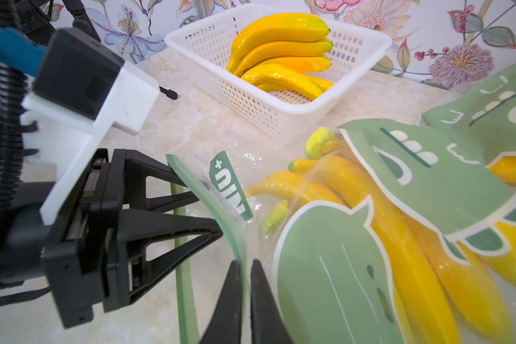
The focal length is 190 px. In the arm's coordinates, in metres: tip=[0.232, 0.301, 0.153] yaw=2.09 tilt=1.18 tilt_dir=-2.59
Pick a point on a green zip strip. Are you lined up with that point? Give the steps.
Green zip strip: pixel (189, 330)
Where the gripper would land if lowered straight down: (250, 273)
Gap right in the picture ≈ -0.071 m
Gap up in the picture ≈ -0.015 m
Picture right, in the arm's axes = (cos(yaw), sin(yaw)) = (cos(2.09), sin(2.09)) = (-0.496, 0.868)
Picture up, in the arm's axes = (-sin(yaw), cos(yaw)) = (-0.868, -0.496)
Move = gap right × picture right + gap up × picture up = -0.071 × (-0.496, 0.868) + (-0.015) × (-0.868, -0.496) = (0.048, -0.054) m
Goal = tip + move = (0.232, 0.301) + (0.048, -0.054) = (0.280, 0.247) m
Length of the move = √(0.048² + (-0.054)²) = 0.072 m
Lined up (within 0.02 m)? 0.072 ≥ 0.02, so no
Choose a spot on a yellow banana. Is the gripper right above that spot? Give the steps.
Yellow banana: pixel (298, 27)
Where the gripper would land if lowered straight down: (250, 273)
Gap right in the picture ≈ 0.079 m
Gap up in the picture ≈ 0.348 m
Picture right, in the arm's axes = (cos(yaw), sin(yaw)) = (cos(2.09), sin(2.09)) = (-0.496, 0.868)
Picture up, in the arm's axes = (-sin(yaw), cos(yaw)) = (-0.868, -0.496)
Move = gap right × picture right + gap up × picture up = 0.079 × (-0.496, 0.868) + 0.348 × (-0.868, -0.496) = (-0.341, -0.104) m
Goal = tip + move = (0.232, 0.301) + (-0.341, -0.104) = (-0.109, 0.197) m
Length of the move = √((-0.341)² + (-0.104)²) = 0.357 m
Lined up (within 0.02 m)? 0.357 ≥ 0.02, so no
